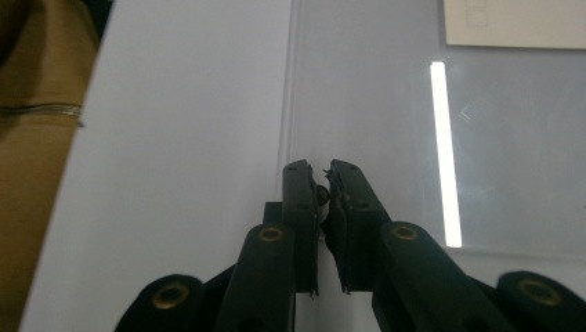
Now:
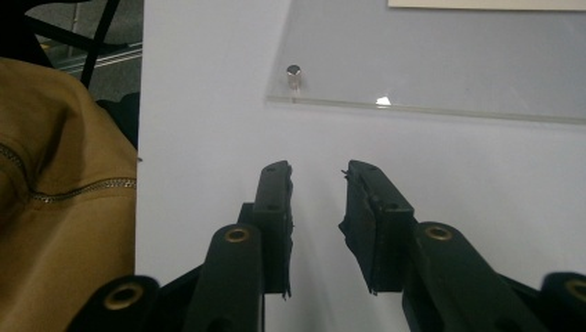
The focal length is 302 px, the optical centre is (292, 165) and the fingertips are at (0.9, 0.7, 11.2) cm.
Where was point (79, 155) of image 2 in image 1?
[36, 64]
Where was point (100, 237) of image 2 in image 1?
[37, 172]
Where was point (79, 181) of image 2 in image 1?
[30, 98]
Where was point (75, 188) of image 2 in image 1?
[24, 105]
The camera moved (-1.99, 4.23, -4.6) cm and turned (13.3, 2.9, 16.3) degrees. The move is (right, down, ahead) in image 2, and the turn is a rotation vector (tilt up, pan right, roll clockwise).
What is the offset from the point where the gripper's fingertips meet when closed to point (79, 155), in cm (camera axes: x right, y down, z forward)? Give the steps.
In image 1: (36, 64)
Lens distortion: small
Corrected for the turn = (36, 64) rotated by (-13.3, -2.9, -16.3) degrees = (6, 212)
Disparity in x = 6 - 79 = -73 px
Pixels from centre = 6 - 292 = -286 px
Depth = (focal length * move right - pixels from centre * move ahead) / disparity = (302 * (-1.99) - (-286) * (-4.6)) / (-73) = (-600.98 - 1315.6) / (-73) = -1916.58 / (-73) = 26.3 cm
Right of the camera: about -18.8 cm
Down from the camera: about -0.9 cm
From the fingertips = (right, down, depth) - fingertips = (-18.8, -0.9, 26.3) - (0.9, 0.7, 11.2) = (-19.7, -1.6, 15.1) cm
Would closing now pinch that exact spot? no
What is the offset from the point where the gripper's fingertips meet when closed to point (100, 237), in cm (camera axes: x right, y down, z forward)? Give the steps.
In image 1: (37, 172)
Lens distortion: small
Corrected for the turn = (37, 172) rotated by (-13.3, -2.9, -16.3) degrees = (16, 328)
Disparity in y = 328 - 237 = 91 px
Pixels from centre = 328 - 165 = 163 px
Depth = (focal length * move down - pixels from centre * move ahead) / disparity = (302 * 4.23 - 163 * (-4.6)) / 91 = (1277.46 - (-749.8)) / 91 = 2027.26 / 91 = 22.3 cm
Right of the camera: about -14.4 cm
Down from the camera: about 5.3 cm
From the fingertips = (right, down, depth) - fingertips = (-14.4, 5.3, 22.3) - (0.9, 0.7, 11.2) = (-15.3, 4.6, 11.1) cm
Would closing now pinch that exact spot? no
